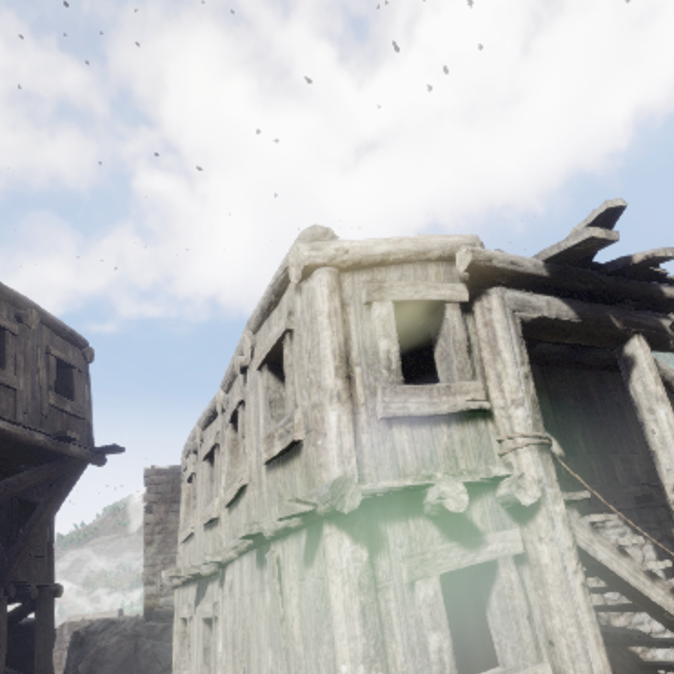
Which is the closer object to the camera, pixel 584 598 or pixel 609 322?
pixel 584 598

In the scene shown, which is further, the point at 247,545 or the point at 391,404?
the point at 247,545

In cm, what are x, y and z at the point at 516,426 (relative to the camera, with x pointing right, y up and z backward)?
(195, -96, -603)

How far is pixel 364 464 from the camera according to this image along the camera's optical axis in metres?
5.37

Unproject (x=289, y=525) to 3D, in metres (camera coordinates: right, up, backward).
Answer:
(-0.45, -1.89, -5.74)

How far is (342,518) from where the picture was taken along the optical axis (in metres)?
5.00

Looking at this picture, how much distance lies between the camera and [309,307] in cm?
603

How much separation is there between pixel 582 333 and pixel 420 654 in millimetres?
4340

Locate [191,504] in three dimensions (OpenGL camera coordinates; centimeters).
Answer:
(-291, -344, -1203)

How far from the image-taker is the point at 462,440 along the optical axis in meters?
5.97

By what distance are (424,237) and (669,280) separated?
3.72m

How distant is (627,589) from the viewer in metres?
5.78

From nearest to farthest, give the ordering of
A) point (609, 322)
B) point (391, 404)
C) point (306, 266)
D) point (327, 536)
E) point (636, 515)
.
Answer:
point (327, 536), point (391, 404), point (306, 266), point (609, 322), point (636, 515)

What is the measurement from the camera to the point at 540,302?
22.5ft

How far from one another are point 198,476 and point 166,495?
14.9 metres

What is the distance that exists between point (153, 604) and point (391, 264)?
2194 centimetres

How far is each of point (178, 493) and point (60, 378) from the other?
40.9 feet

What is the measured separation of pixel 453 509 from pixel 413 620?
101 centimetres

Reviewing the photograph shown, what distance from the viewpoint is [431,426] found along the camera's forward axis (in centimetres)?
589

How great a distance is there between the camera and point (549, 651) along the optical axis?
522 centimetres

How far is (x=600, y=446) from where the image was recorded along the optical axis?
927 centimetres

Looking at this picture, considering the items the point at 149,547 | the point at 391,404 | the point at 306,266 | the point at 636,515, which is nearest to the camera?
the point at 391,404

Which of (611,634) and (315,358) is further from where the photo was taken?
(611,634)
